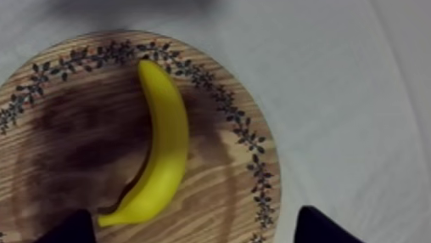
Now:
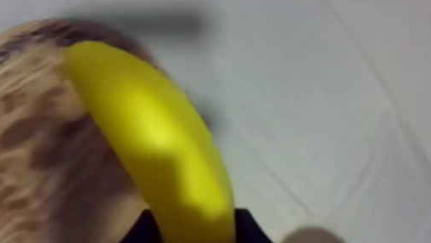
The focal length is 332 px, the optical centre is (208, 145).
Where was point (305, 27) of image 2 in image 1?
[393, 115]
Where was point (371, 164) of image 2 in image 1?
out of view
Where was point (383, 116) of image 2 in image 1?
[425, 208]
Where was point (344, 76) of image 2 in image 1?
[408, 167]
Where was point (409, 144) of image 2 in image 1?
out of view
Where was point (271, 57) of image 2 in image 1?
[360, 138]
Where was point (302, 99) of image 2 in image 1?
[371, 183]
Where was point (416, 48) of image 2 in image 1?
out of view
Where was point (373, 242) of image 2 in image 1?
out of view
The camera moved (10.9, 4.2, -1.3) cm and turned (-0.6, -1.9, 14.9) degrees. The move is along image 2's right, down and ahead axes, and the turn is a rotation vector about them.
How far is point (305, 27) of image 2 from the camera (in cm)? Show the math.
Match in image 1: (393, 115)
Lens distortion: too large to triangulate
Estimated depth ≈ 37.4 cm
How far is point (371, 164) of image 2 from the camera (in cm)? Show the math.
Match in image 1: out of view, so can't triangulate
Estimated depth ≈ 41.7 cm
